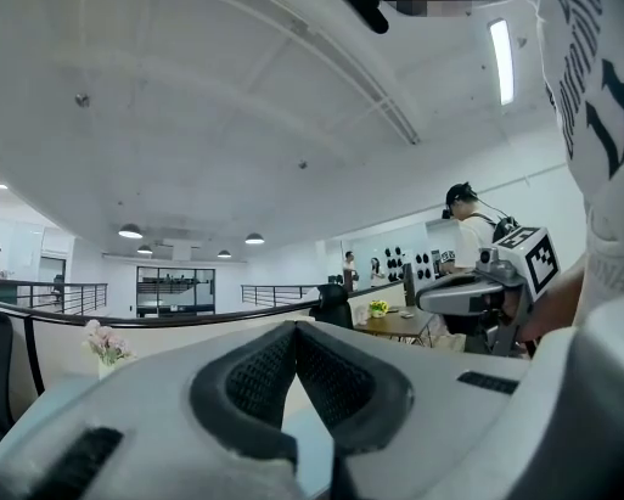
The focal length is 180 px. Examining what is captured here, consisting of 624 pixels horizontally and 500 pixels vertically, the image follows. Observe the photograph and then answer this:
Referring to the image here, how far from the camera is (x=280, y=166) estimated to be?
3.580 meters

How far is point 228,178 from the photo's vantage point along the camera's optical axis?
12.017 feet

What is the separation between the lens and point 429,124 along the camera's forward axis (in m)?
2.607

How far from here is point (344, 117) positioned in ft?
8.229

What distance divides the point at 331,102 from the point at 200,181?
128.47 inches

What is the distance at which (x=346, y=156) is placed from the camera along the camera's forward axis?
11.217ft

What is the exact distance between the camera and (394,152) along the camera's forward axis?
3.215 m

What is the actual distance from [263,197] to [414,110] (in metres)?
3.967

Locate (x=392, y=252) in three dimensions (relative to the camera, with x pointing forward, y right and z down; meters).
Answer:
(5.074, 2.286, 0.094)

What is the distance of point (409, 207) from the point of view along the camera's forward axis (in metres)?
3.158

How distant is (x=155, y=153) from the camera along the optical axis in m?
2.417

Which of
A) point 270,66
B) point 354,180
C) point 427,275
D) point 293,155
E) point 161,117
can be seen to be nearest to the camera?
point 270,66

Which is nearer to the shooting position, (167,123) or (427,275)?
(167,123)

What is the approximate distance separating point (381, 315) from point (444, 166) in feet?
9.031

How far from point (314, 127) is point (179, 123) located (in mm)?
2216

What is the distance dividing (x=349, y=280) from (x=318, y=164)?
2.651 meters

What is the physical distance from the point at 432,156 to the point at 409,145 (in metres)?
0.512

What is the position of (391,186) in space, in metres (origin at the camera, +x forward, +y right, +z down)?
(3.332, 1.563, -1.205)

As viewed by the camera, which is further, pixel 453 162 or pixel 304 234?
pixel 304 234

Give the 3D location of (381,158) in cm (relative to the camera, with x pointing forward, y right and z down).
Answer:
(340.8, 146.3, -184.4)

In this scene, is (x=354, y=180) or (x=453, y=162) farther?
(x=354, y=180)

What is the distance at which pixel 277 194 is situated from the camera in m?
4.696

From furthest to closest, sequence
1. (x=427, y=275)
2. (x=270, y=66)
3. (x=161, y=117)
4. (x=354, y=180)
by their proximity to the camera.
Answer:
1. (x=427, y=275)
2. (x=354, y=180)
3. (x=161, y=117)
4. (x=270, y=66)
